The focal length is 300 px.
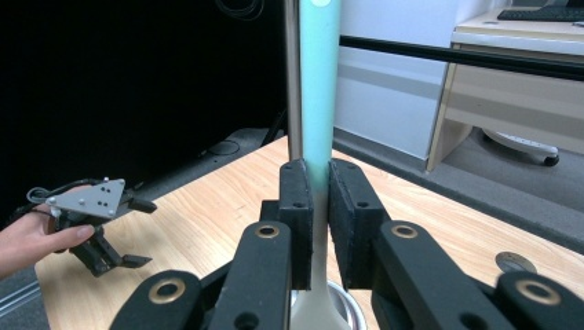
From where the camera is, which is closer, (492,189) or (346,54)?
(492,189)

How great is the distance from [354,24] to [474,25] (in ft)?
1.847

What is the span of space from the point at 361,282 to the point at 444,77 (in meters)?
1.510

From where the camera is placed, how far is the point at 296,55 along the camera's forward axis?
186mm

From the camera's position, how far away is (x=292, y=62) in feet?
0.620

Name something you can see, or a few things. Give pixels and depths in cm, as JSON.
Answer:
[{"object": "pole", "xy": [294, 76], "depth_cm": 19.3}, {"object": "teal handle", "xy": [318, 83], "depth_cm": 8.5}]

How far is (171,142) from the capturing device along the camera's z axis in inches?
67.26

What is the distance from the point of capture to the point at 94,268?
15.09 inches

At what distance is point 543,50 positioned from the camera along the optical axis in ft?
3.369

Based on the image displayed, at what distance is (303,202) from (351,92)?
1.786 metres

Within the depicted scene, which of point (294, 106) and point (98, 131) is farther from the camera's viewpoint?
point (98, 131)

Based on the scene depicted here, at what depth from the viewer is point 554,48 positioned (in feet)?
3.300

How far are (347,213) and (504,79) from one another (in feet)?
4.853

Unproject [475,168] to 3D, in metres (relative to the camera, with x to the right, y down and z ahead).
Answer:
(1.009, 0.021, 1.628)

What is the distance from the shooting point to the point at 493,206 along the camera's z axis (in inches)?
53.97

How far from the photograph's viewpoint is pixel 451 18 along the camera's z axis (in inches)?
48.02

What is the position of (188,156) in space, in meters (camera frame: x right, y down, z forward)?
(-0.631, -0.052, 1.827)

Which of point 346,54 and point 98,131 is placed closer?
point 98,131
